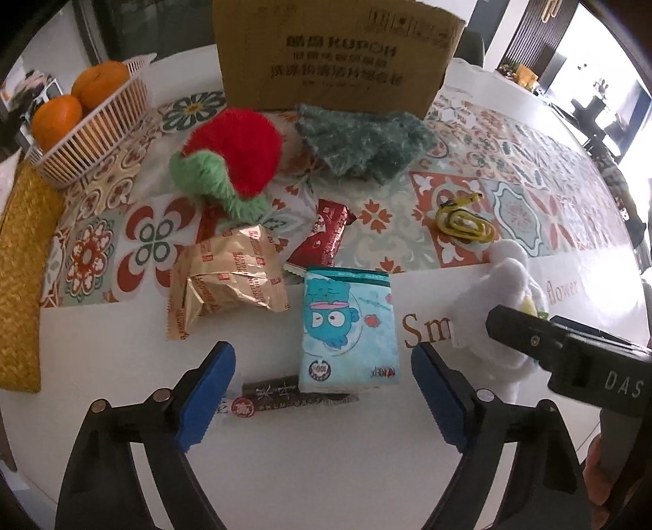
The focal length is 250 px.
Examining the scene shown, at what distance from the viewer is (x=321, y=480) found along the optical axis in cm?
12.7

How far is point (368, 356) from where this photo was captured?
12.0 cm

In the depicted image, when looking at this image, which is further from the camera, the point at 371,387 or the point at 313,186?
the point at 313,186

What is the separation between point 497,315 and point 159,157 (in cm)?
32.5

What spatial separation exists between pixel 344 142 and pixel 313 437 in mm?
215

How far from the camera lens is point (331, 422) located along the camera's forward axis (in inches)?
5.61

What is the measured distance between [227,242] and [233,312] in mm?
48

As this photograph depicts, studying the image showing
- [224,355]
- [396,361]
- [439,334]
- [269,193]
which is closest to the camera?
[224,355]

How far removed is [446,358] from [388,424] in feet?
0.208

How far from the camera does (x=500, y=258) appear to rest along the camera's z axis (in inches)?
7.07

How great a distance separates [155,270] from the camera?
167 millimetres

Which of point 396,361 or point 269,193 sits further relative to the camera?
point 269,193

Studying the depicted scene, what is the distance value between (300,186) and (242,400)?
166 millimetres

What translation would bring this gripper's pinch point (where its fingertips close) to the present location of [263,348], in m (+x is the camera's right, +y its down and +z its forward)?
(-0.039, 0.012, 0.025)

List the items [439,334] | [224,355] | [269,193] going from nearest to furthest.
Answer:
[224,355]
[439,334]
[269,193]

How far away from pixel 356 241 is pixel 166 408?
0.161 metres

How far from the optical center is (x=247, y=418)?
0.458 ft

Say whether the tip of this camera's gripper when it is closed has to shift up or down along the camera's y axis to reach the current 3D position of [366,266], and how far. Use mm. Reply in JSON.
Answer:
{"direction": "up", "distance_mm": 43}

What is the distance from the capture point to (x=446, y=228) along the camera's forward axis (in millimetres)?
192

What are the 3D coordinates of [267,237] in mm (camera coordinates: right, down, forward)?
(-40, -28, 173)

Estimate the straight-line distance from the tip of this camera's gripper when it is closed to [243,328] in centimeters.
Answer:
6.0

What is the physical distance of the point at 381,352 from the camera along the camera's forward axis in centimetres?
12.2

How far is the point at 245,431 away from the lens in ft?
0.446

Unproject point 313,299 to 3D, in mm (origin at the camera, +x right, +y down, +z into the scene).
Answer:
(-5, 12, 135)

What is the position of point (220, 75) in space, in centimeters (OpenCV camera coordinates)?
(-16.1, -31.4, 27.1)

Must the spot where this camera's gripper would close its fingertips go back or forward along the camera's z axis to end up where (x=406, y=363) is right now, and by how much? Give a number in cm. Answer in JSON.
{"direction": "forward", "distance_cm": 2.8}

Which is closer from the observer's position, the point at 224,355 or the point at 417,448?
the point at 224,355
